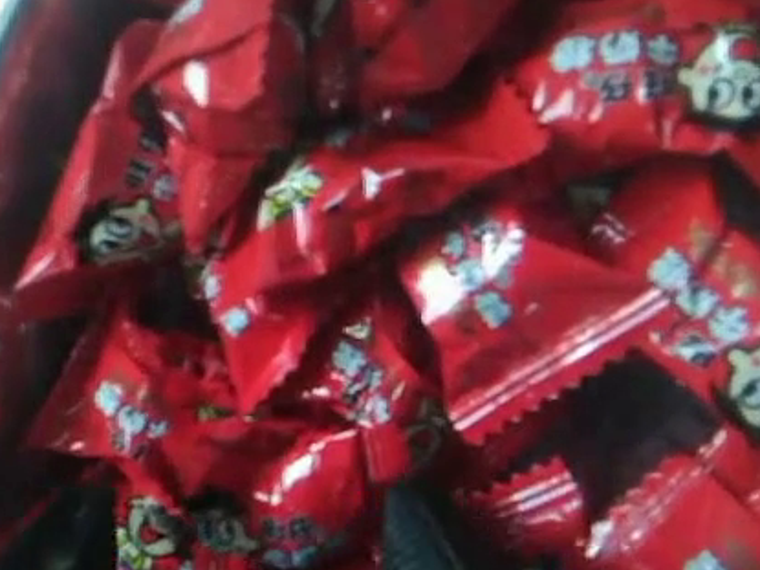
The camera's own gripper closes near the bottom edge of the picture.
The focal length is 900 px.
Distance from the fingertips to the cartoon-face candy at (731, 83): 3.2 in.
